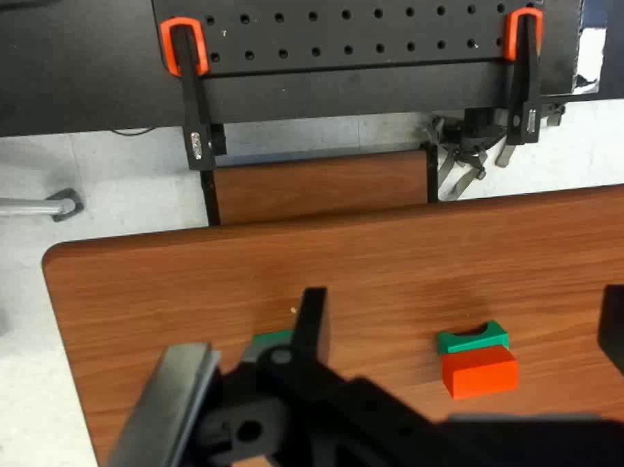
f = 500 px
the orange block maximum length	6.7 cm
the orange block real width	3.9 cm
